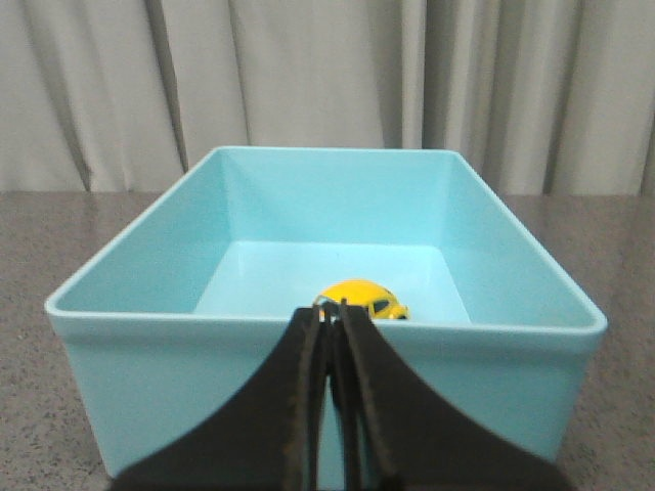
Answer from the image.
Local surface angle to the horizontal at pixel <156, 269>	87 degrees
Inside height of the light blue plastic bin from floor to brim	10 cm
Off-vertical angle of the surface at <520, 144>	3 degrees
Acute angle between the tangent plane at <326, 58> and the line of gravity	2 degrees
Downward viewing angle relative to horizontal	24 degrees
